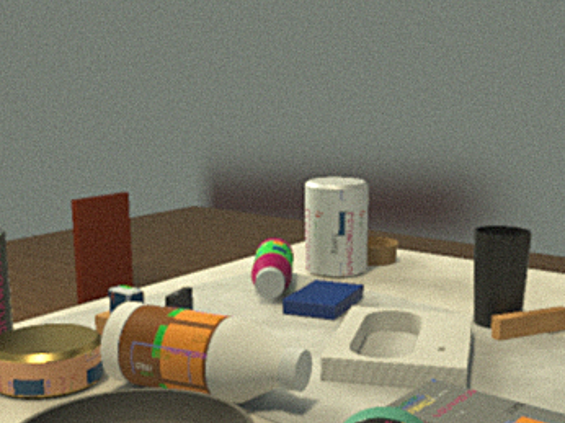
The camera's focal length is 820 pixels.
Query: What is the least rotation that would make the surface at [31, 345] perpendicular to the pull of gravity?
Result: 0 deg
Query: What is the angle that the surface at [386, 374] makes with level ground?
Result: 90 deg
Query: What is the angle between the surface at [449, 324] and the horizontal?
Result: 0 deg
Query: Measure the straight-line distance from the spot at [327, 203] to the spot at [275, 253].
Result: 10 cm
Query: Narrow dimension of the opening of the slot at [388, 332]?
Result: 5 cm
